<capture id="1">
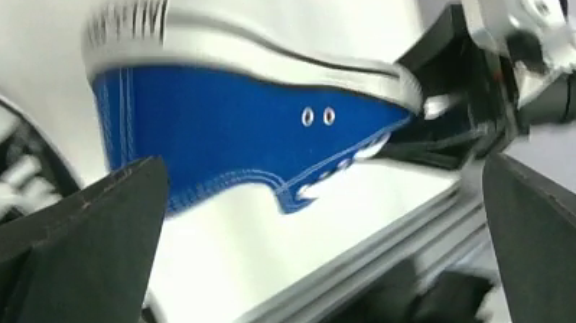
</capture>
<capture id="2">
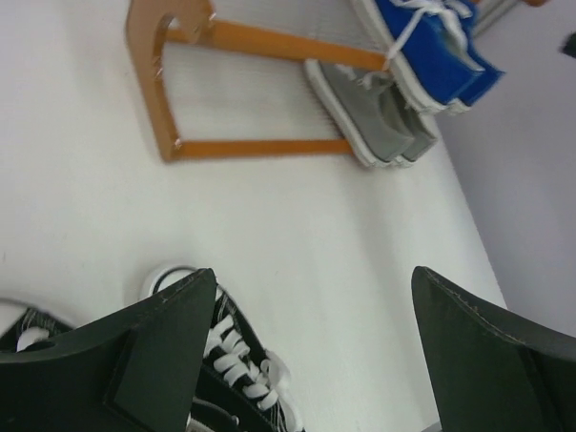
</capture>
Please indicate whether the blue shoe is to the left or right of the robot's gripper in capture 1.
left

